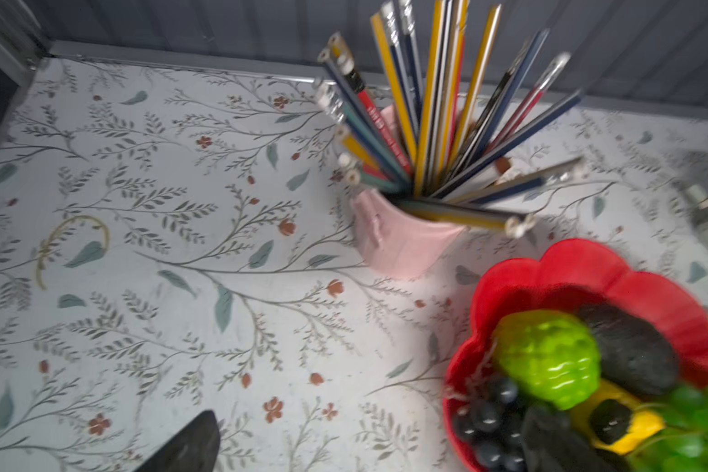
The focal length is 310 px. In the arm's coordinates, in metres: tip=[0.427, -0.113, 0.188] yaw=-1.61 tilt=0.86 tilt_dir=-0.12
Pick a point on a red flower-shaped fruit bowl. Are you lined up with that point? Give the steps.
Red flower-shaped fruit bowl: pixel (579, 274)
Spot straight below the gripper: (345, 403)
Error right in the picture: about 0.211 m
Error up in the picture: about 0.100 m
Picture right, in the arm's axes = (cos(yaw), sin(yaw)) = (cos(-1.61), sin(-1.61)) = (-0.039, -0.999)
Picture up, in the arm's axes = (-sin(yaw), cos(yaw)) = (0.999, -0.039)
Move = error right * picture right + error up * picture up = 0.211 * (-0.039, -0.999) + 0.100 * (0.999, -0.039) = (0.092, -0.215) m
New position = tip + move = (0.427, -0.113) + (0.092, -0.215) = (0.519, -0.328) m
Length of the move = sqrt(0.092^2 + (-0.215)^2) = 0.234 m
Lined up (within 0.02 m)? 0.234 >= 0.02, so no
